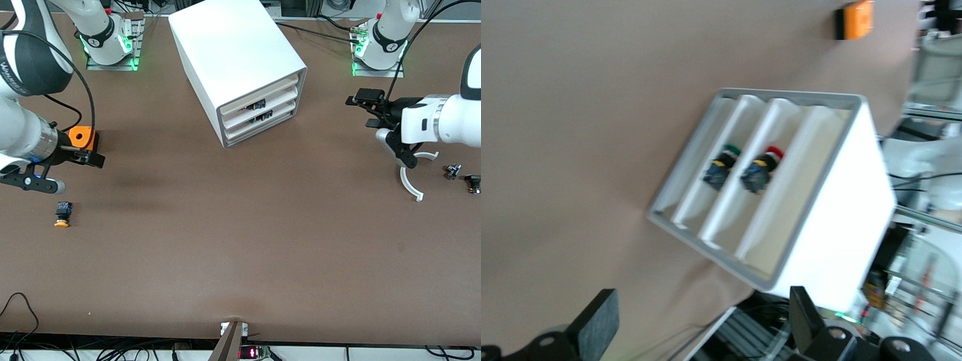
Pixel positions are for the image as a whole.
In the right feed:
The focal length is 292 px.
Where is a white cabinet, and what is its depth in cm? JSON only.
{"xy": [842, 218], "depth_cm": 42.2}
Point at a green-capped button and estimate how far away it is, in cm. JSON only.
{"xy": [723, 164], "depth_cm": 48.1}
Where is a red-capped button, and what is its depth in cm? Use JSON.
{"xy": [766, 164], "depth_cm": 45.1}
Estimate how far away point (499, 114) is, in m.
0.352
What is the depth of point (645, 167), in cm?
51.2
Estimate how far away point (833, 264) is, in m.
0.449
